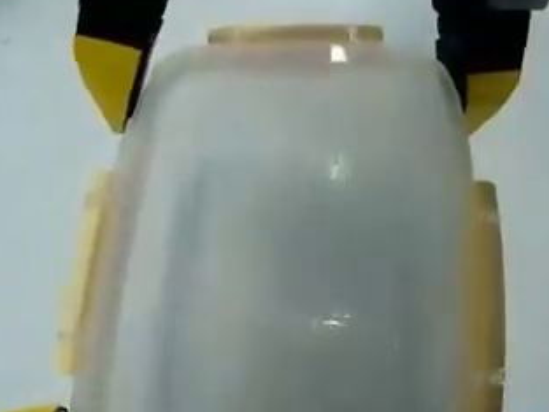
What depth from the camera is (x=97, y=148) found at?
0.21 meters

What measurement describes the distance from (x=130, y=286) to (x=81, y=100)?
166mm

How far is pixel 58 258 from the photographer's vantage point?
0.612 ft

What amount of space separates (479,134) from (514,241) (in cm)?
6.3

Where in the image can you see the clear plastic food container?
[292,335]

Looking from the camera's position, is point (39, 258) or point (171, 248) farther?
point (39, 258)

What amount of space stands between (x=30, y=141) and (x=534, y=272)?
0.33 m

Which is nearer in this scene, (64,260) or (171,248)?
(171,248)

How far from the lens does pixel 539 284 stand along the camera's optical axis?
0.474 feet

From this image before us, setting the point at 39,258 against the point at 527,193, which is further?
the point at 39,258

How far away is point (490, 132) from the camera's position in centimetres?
18.1

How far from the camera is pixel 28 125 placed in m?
0.24

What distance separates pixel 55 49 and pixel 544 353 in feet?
1.36

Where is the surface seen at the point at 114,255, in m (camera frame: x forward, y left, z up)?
(0.144, 0.067, -0.019)

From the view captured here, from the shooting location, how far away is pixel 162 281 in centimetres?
14.2

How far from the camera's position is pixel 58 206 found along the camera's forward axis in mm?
201

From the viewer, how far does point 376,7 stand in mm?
232

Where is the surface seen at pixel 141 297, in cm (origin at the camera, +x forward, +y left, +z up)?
(13.9, 5.4, -3.6)
